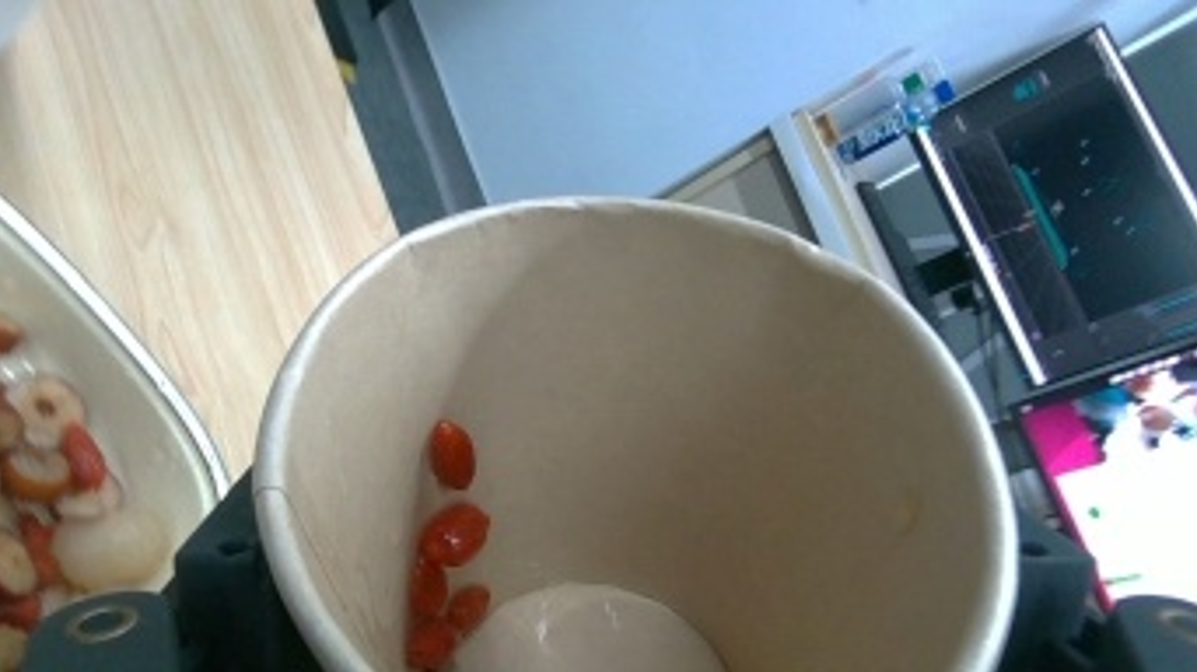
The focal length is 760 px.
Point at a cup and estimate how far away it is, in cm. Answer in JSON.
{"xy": [694, 383], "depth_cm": 12.3}
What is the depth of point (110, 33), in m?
0.38
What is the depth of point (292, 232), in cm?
43.1
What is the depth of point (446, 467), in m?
0.12
